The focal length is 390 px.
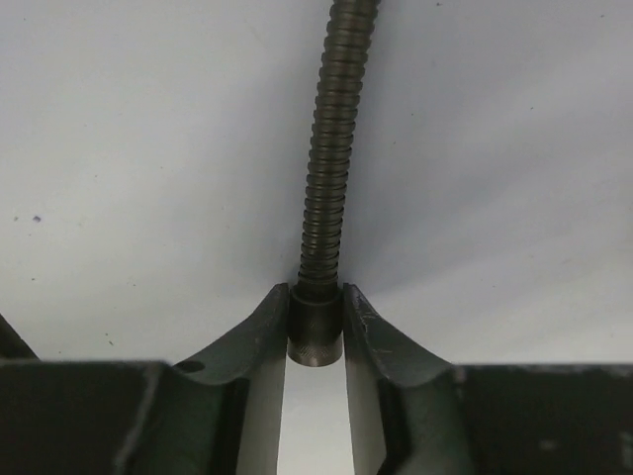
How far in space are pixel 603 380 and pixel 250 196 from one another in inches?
4.64

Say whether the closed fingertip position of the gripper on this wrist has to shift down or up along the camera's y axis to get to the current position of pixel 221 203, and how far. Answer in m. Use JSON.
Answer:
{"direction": "up", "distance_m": 0.031}

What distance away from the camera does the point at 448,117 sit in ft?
0.41

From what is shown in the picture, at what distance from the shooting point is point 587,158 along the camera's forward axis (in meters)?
0.13

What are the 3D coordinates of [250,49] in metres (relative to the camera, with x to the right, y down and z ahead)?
(-0.021, -0.059, 0.119)

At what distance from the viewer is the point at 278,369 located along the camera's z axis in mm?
110

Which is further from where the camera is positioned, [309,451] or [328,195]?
[309,451]

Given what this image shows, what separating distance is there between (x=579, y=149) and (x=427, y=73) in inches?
2.28

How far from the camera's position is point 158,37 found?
4.66 inches

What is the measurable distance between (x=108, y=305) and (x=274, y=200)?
0.08 m

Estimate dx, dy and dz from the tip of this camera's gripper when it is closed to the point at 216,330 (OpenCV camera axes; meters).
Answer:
(-0.041, 0.019, 0.009)

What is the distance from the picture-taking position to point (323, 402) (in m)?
0.17

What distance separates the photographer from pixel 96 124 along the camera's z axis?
5.06 inches

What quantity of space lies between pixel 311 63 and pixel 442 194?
0.06m

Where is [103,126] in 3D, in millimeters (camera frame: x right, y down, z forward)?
(-73, -38, 129)

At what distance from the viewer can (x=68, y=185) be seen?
13.7 centimetres

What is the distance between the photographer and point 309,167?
12.2cm

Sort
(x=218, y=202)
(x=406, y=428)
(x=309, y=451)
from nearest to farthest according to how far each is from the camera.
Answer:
1. (x=406, y=428)
2. (x=218, y=202)
3. (x=309, y=451)

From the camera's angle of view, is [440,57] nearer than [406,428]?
No

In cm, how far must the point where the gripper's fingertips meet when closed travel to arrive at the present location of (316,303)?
1.6

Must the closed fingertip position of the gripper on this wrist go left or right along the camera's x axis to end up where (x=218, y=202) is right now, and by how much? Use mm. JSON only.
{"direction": "left", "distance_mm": 34}

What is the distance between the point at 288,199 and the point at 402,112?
48mm

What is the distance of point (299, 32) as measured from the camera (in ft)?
0.38

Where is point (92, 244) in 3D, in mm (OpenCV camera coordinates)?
(-86, 2, 145)

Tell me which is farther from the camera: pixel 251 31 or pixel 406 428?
pixel 251 31

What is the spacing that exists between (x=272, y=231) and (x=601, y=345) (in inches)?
5.61

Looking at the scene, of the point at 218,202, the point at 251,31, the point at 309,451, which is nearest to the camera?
the point at 251,31
